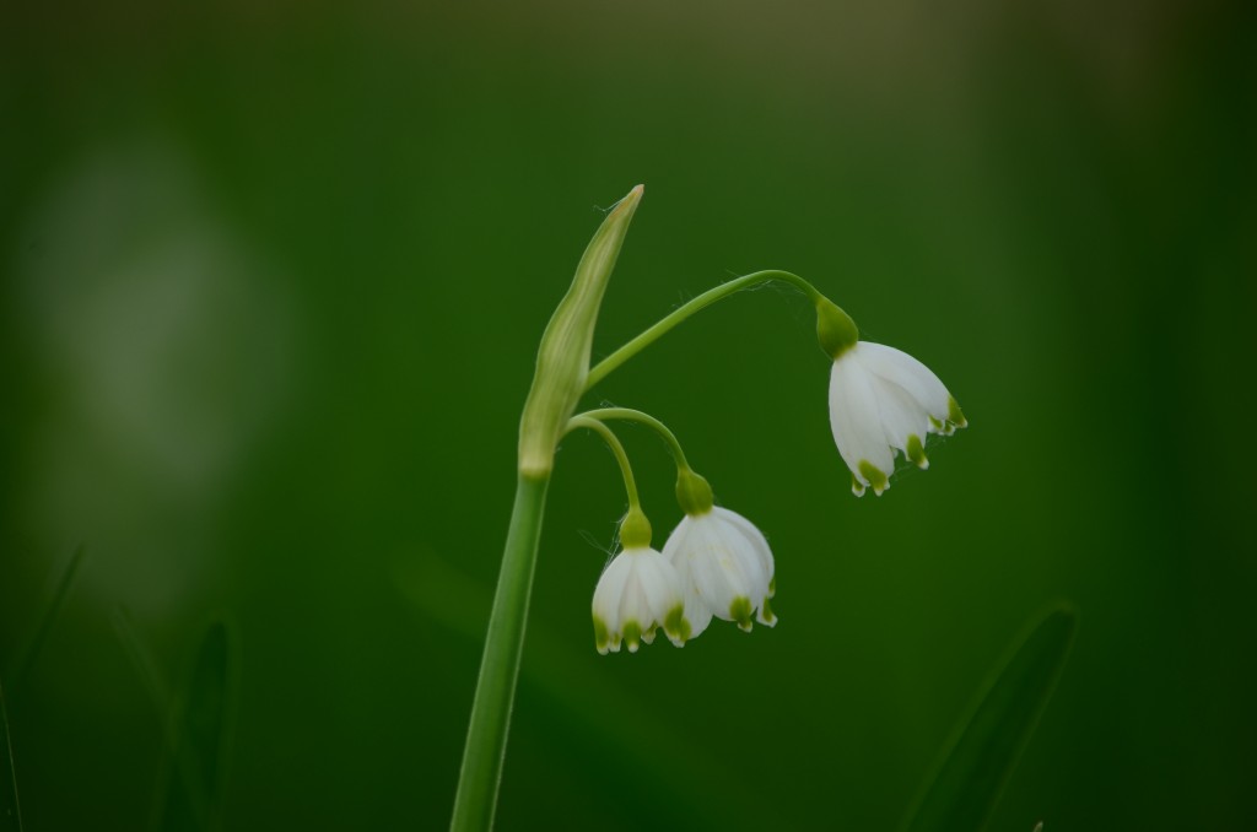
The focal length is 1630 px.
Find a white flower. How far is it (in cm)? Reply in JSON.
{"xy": [885, 411], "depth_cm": 21.2}
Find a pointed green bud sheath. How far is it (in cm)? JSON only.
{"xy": [570, 346], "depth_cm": 20.1}
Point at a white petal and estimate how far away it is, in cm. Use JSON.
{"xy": [857, 417], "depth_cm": 21.2}
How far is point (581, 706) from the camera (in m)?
0.228
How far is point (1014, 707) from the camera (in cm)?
21.0
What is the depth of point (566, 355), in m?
0.200
